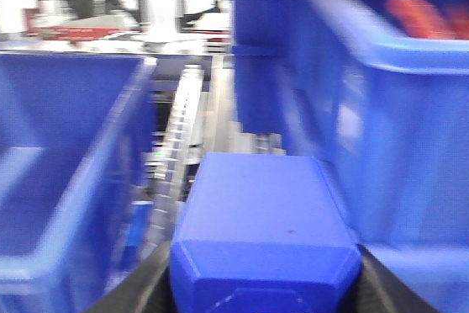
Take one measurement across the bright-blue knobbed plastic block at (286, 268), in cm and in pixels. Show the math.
Actual span ~ 4.3 cm
Edges: (170, 262), (358, 272)
Apparent span = sqrt((358 - 170)**2 + (272 - 262)**2) = 188 px
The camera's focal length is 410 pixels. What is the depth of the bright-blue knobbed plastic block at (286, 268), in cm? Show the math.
Distance = focal length * actual span / apparent span = 410 * 4.3 / 188 = 9.4 cm
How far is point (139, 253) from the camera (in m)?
0.55
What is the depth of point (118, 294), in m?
0.09
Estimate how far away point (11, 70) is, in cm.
67.6
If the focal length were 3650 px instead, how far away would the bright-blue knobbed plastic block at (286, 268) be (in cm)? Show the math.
Distance = focal length * actual span / apparent span = 3650 * 4.3 / 188 = 83.5 cm
